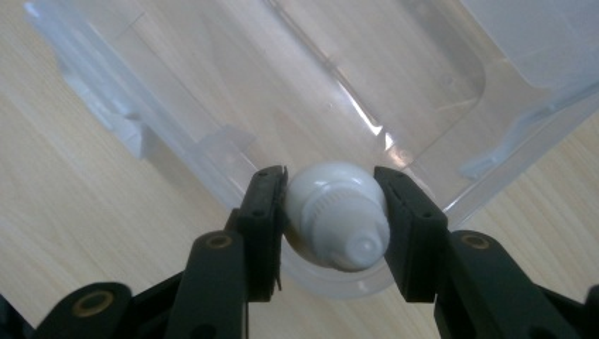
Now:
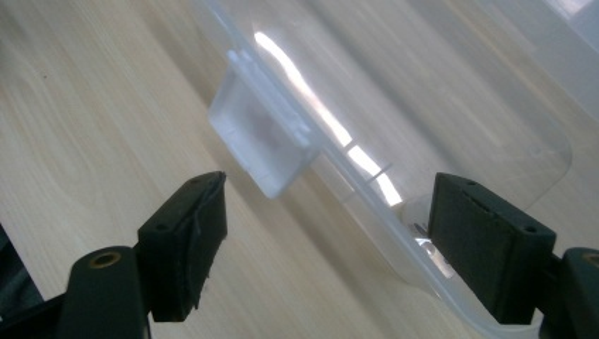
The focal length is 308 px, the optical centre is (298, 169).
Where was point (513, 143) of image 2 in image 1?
[424, 74]
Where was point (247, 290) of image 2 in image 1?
[157, 239]
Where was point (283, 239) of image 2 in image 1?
[185, 190]
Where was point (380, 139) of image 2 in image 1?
[279, 79]
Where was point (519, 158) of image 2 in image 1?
[428, 91]
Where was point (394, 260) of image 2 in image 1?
hidden
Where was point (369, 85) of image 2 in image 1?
[265, 15]
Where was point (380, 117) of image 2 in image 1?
[279, 54]
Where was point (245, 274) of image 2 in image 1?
[152, 225]
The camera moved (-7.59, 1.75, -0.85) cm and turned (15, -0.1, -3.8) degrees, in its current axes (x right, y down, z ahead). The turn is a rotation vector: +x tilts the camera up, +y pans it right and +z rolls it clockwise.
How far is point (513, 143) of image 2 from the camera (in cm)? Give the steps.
In image 1: (424, 74)
Lens distortion: small
Without the rotation = (424, 74) rotated by (-15, 0.1, 3.8) degrees = (423, 165)
Shift in x = 423 - 513 = -90 px
Pixels from centre = 423 - 298 = 125 px
Depth = (focal length * move right - pixels from centre * move ahead) / shift = (308 * (-7.59) - 125 * (-0.85)) / (-90) = (-2337.72 - (-106.25)) / (-90) = -2231.47 / (-90) = 24.8 cm
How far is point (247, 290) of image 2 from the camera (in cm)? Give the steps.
In image 1: (157, 239)
Lens distortion: small
Without the rotation = (157, 239) rotated by (-15, 0.1, 3.8) degrees = (136, 320)
Shift in x = 136 - 247 = -111 px
Pixels from centre = 136 - 298 = -162 px
Depth = (focal length * move right - pixels from centre * move ahead) / shift = (308 * (-7.59) - (-162) * (-0.85)) / (-111) = (-2337.72 - 137.7) / (-111) = -2475.42 / (-111) = 22.3 cm
